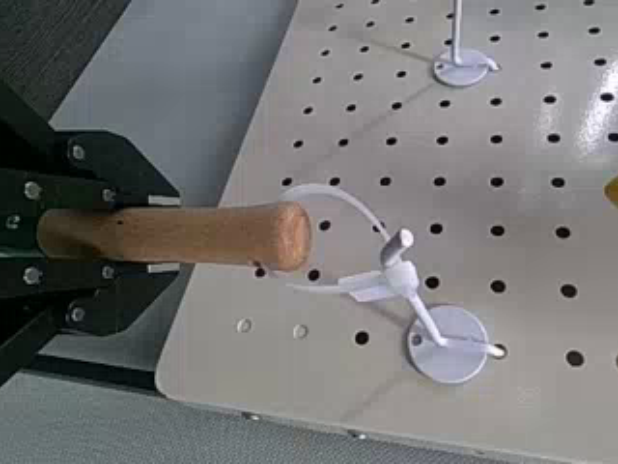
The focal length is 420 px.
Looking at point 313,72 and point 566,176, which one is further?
point 313,72

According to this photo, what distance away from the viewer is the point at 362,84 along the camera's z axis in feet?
0.889

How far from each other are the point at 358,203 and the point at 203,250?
120 millimetres

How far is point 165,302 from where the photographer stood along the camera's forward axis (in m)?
0.276

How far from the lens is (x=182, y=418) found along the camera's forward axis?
23.0 cm

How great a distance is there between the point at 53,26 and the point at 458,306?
0.474m

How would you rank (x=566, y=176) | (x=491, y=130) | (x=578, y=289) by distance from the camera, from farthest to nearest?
1. (x=491, y=130)
2. (x=566, y=176)
3. (x=578, y=289)

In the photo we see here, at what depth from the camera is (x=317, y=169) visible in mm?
243

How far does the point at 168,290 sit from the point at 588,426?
0.239 metres

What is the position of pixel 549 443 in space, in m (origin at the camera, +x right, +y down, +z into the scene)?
(0.088, 0.078, 0.144)

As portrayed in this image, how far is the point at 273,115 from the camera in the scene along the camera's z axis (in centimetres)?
28.0

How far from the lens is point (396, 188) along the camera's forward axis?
0.220 meters

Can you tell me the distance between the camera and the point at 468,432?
153mm

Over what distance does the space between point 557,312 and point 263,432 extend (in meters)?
0.150

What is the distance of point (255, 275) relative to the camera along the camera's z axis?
0.714ft

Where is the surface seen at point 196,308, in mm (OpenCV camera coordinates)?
(-56, 39, 216)

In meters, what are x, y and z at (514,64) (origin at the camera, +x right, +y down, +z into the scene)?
(0.125, -0.102, 0.242)

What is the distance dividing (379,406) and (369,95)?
0.608 ft

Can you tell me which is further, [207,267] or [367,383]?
[207,267]

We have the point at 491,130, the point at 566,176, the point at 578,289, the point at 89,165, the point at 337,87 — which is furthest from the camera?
the point at 337,87

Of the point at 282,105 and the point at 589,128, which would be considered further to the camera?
the point at 282,105

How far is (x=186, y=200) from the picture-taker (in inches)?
12.45

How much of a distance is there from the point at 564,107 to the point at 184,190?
0.258 m
